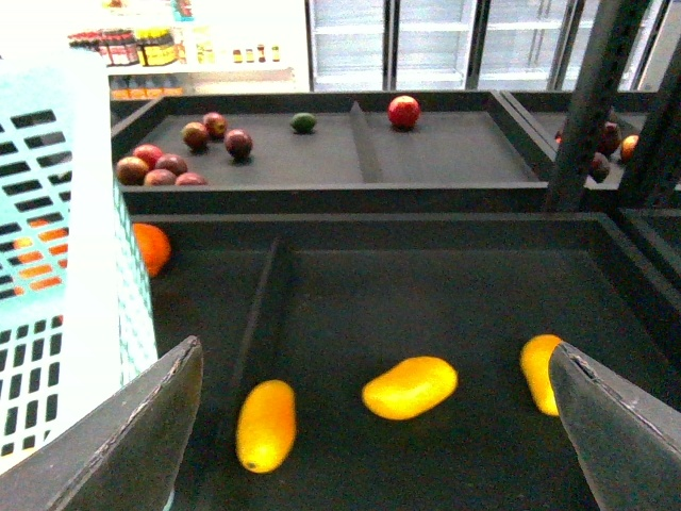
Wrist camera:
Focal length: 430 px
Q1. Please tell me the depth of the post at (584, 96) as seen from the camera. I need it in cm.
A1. 67.9 cm

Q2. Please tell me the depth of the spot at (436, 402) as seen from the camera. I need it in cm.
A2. 52.8 cm

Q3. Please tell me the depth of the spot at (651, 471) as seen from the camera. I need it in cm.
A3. 7.1 cm

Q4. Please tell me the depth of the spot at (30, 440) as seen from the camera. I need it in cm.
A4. 33.3 cm

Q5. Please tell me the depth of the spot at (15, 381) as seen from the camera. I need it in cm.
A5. 35.3 cm

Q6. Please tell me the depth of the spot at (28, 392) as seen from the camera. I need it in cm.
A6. 34.7 cm

